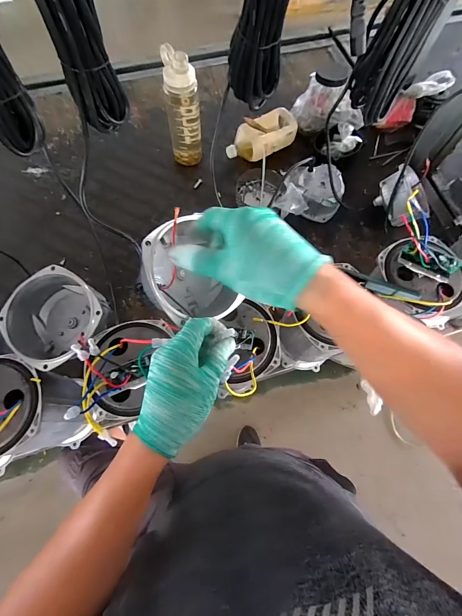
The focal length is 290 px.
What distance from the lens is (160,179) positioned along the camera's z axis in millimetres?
823

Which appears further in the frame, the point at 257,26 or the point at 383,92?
the point at 383,92

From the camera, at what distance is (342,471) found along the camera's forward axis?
1.24m

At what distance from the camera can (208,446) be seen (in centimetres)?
128.9

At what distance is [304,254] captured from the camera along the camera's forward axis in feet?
0.81

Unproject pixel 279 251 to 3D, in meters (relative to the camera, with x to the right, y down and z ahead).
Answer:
(0.040, -0.047, 0.243)

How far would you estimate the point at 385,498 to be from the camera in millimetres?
1115

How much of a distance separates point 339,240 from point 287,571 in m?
0.71

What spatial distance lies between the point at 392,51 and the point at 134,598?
2.330ft

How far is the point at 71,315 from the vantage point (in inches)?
18.66

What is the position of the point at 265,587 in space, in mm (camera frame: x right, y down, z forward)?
(25, 202, 211)

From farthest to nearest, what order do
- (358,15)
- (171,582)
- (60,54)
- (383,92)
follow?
1. (383,92)
2. (60,54)
3. (358,15)
4. (171,582)

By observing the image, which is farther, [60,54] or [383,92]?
[383,92]

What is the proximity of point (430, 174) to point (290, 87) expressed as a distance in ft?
1.83

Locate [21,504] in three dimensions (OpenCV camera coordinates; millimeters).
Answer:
(-920, 863, 1283)

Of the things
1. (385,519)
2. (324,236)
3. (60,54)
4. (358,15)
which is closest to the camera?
(358,15)

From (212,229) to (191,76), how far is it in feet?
1.86

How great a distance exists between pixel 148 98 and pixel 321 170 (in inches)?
25.52

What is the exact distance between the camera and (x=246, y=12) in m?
0.36

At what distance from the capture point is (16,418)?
38.0 centimetres

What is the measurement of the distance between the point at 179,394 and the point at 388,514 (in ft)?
4.17

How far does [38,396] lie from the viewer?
39.9cm

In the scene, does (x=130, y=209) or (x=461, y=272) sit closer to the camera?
(x=461, y=272)
